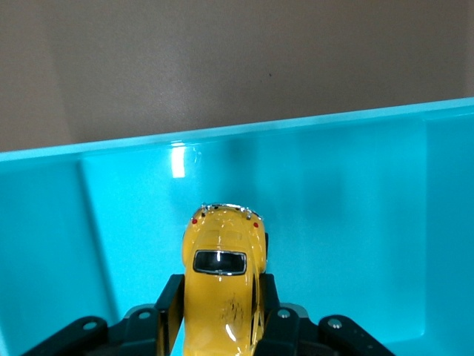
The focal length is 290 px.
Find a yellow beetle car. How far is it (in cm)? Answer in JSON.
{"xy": [224, 240], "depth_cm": 14.3}
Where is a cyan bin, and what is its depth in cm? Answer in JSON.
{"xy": [363, 194], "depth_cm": 25.5}
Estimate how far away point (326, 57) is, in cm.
23.3
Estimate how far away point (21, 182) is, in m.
0.176
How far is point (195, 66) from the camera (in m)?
0.229
